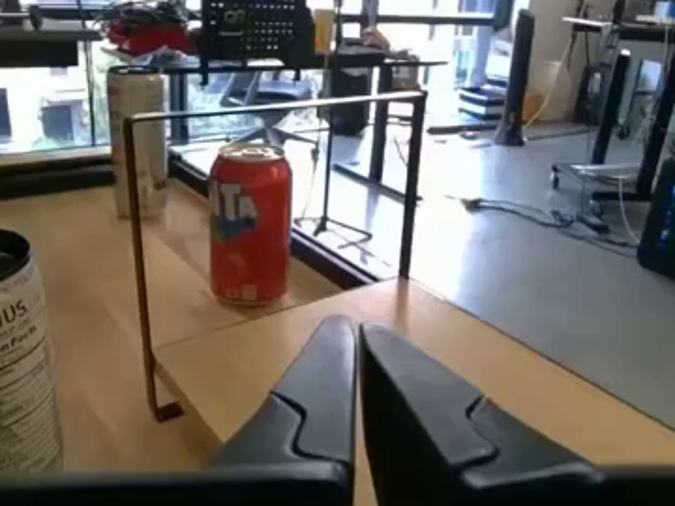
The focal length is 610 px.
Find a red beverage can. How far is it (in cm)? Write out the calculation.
Position in the image: (252, 173)
Edges: (250, 145), (250, 304)
Size in the image = 304 − 145 = 159 px
True size ≈ 12.6 cm
Depth = focal length × true size / size in the image = 610 × 12.6 / 159 = 48.3 cm
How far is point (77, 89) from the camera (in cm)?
347.7
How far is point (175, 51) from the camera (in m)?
2.662
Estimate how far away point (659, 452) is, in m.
0.300
